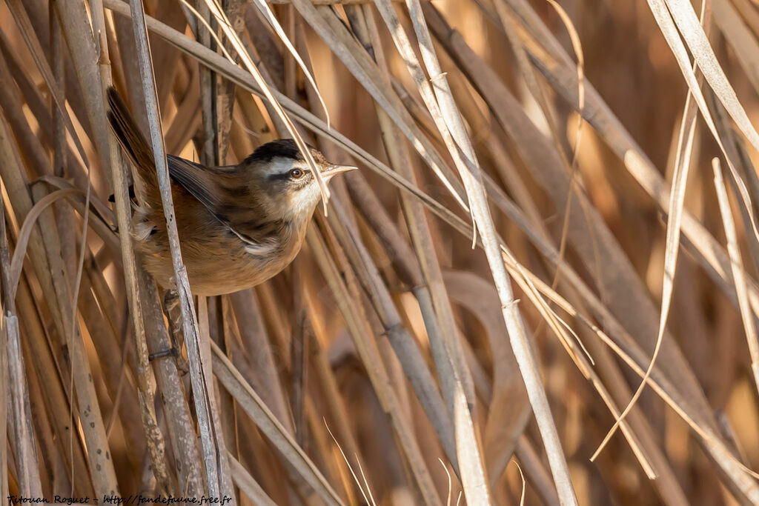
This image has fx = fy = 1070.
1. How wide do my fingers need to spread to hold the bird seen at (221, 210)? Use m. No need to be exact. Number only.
0.05
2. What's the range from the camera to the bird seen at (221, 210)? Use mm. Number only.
300
